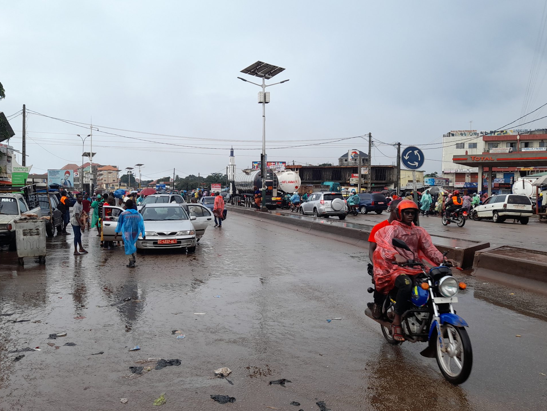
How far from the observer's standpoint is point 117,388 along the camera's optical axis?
4.00 metres

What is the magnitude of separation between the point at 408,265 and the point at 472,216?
2626 centimetres

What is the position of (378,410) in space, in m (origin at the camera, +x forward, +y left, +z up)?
(3.73, -0.85, -1.66)

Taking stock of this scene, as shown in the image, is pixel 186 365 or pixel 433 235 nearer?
pixel 186 365

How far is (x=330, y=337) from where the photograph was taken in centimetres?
558

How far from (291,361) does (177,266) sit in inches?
266

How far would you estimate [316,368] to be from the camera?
4.56 m

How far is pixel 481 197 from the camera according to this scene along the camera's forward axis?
3595 centimetres

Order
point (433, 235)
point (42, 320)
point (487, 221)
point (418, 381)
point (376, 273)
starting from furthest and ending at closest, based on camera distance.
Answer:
point (487, 221) → point (433, 235) → point (42, 320) → point (376, 273) → point (418, 381)

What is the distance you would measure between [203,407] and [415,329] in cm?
227

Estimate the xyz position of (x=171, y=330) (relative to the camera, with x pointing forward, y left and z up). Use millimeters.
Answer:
(5786, 1323, -1606)

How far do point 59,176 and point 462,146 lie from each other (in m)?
60.2

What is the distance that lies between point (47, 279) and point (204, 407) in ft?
22.8

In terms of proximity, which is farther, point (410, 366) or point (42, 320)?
point (42, 320)

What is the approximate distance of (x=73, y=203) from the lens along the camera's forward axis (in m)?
20.6

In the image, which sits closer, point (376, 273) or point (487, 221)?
point (376, 273)

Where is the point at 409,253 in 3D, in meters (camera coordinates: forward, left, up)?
(4.96, -1.46, -0.52)

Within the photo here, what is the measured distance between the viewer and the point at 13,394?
382cm

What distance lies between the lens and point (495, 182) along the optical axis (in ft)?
170

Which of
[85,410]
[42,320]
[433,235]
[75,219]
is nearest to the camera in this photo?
[85,410]

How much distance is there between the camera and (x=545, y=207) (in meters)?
32.2

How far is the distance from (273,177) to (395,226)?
126 ft

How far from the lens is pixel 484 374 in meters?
4.52
